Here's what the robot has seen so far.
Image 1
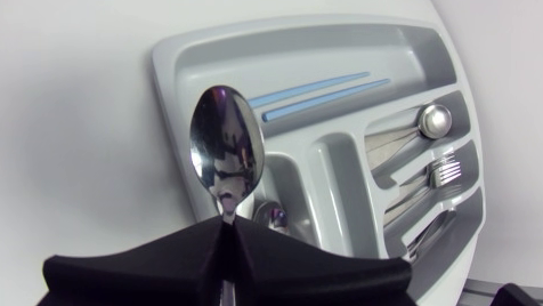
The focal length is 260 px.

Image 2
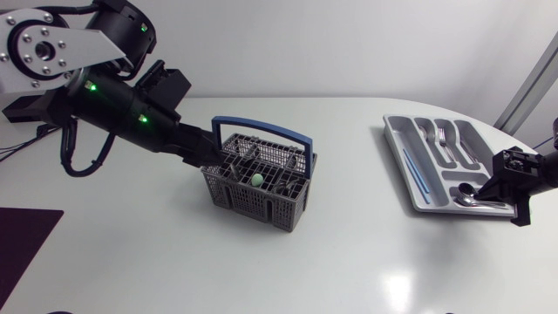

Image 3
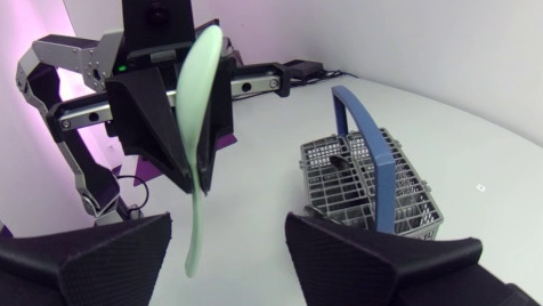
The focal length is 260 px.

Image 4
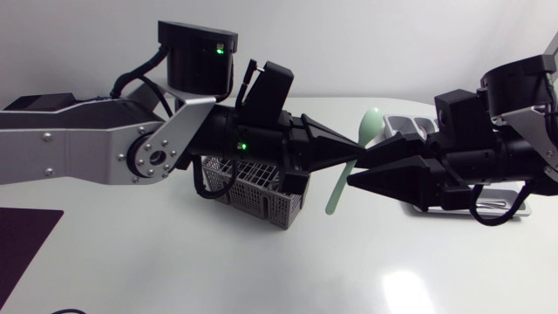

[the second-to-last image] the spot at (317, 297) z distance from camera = 8.1cm.
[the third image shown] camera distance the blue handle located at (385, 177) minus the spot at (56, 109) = 7.3cm.
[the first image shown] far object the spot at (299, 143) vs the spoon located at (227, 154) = The spot at (299, 143).
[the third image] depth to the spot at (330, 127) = 70.4cm.
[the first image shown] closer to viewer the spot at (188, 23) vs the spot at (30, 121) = The spot at (30, 121).
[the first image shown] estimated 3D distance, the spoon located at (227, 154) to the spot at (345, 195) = 13.1cm.
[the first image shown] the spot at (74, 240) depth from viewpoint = 13.3cm.
